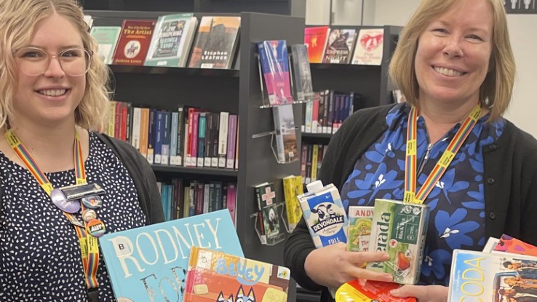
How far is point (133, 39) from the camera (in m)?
4.793
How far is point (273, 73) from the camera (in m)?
4.738
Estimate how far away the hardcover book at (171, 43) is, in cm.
468.0
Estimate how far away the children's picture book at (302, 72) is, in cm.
514.5
